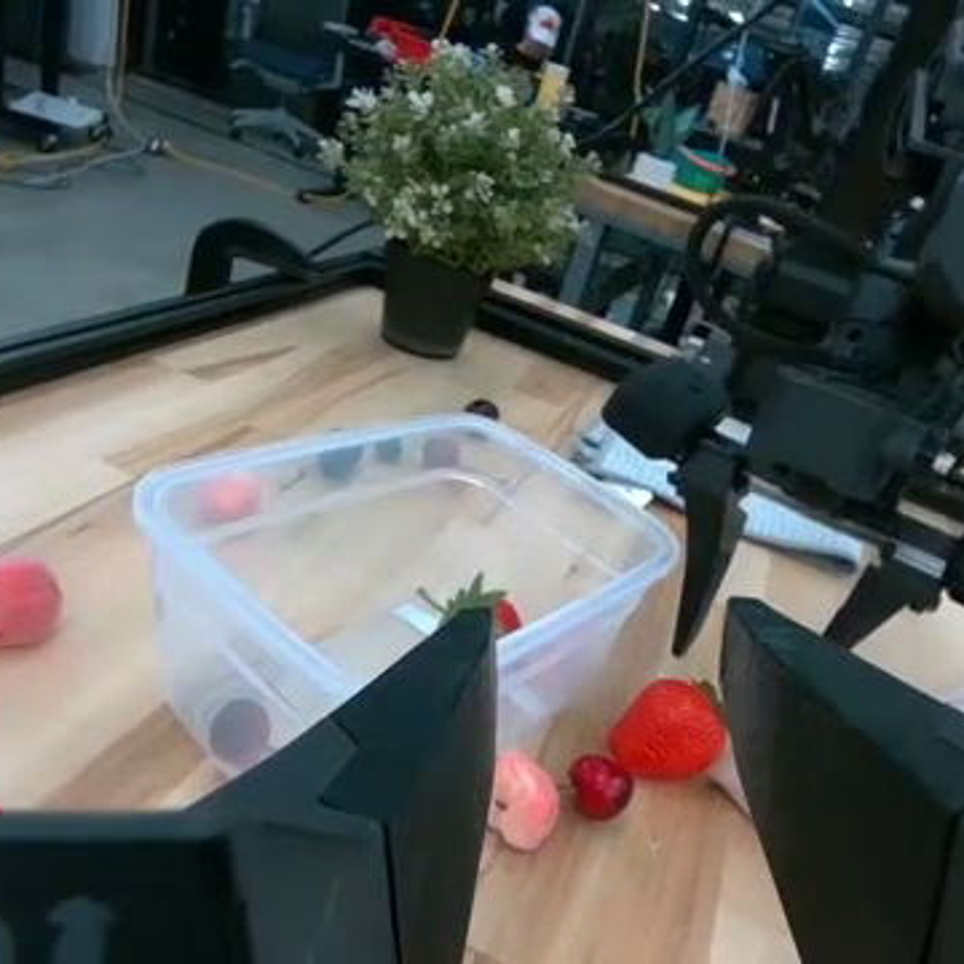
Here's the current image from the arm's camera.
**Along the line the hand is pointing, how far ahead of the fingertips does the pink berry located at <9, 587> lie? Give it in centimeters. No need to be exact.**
Close to 17 cm.

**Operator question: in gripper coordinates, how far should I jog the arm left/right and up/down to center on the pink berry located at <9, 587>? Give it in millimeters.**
To line the gripper up with the pink berry located at <9, 587> in its own frame, it should move 187 mm left and 76 mm down.

